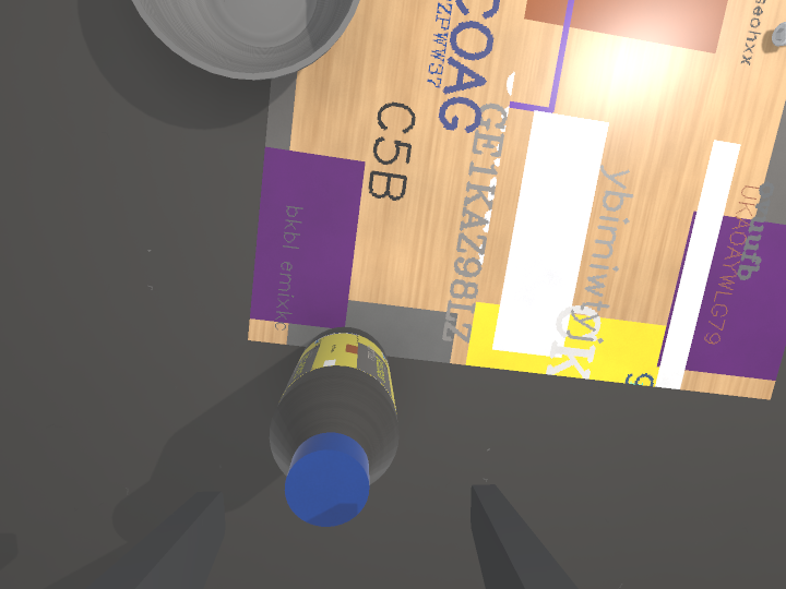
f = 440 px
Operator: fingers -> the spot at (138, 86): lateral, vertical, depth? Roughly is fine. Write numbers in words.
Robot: one hundred twenty-eight millimetres left, then one hundred fifty-five millimetres up, then one hundred fifty-six millimetres forward
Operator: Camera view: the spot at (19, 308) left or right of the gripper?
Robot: left
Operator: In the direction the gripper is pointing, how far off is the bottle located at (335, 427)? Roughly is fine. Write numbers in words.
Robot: fifty-two millimetres
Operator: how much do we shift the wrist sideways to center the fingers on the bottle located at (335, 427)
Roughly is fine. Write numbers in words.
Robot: nine millimetres left
